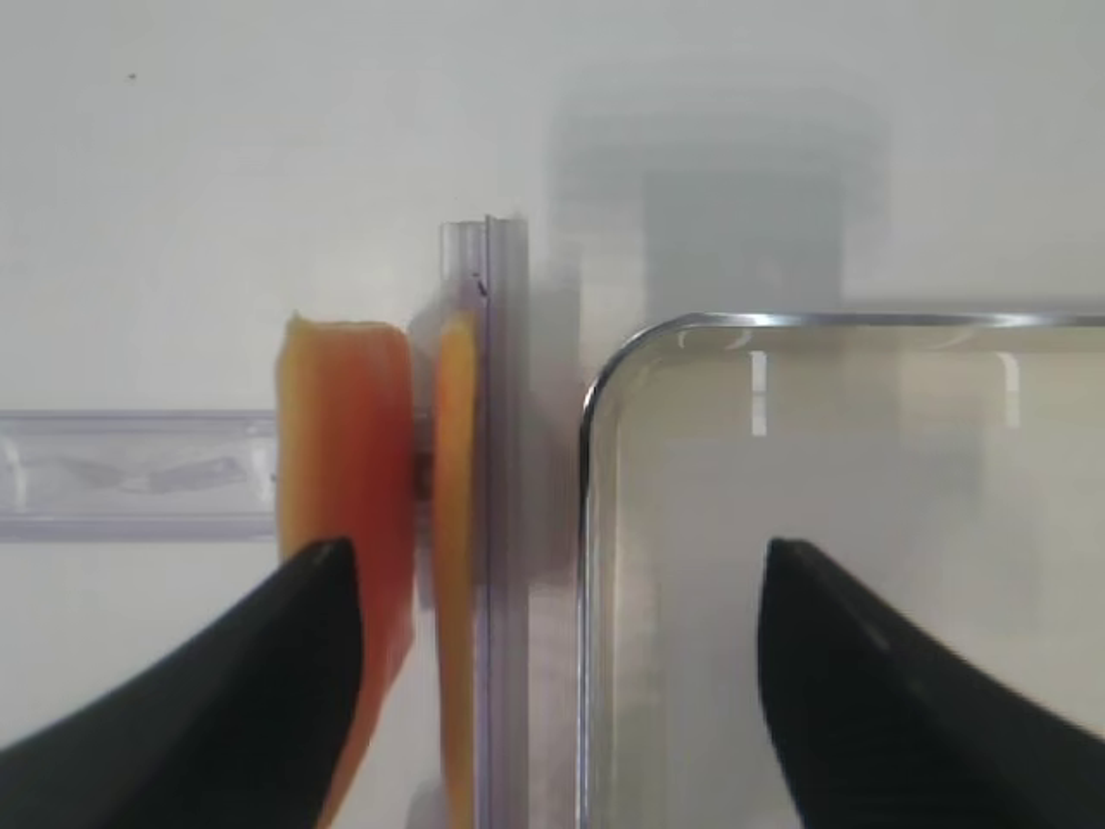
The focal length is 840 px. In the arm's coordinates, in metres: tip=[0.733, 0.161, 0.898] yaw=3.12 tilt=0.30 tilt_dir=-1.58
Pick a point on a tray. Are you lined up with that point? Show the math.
Tray: at (596, 520)
Where the gripper would land: (556, 452)
Error right in the image: about 0.010 m
Error up in the image: about -0.019 m
Image right, in the arm's axes = (cos(yaw), sin(yaw)) = (cos(3.12), sin(3.12)) = (-1.000, 0.022)
Image up, in the arm's axes = (-sin(yaw), cos(yaw)) = (-0.022, -1.000)
Move = error right * image right + error up * image up = 0.010 * (-1.000, 0.022) + (-0.019) * (-0.022, -1.000) = (-0.010, 0.019) m
Target = tip + move = (0.733, 0.161) + (-0.010, 0.019) = (0.723, 0.180) m
Length of the move = sqrt((-0.010)^2 + 0.019^2) = 0.021 m
Lined up (within 0.02 m)? 0.021 >= 0.02, so no
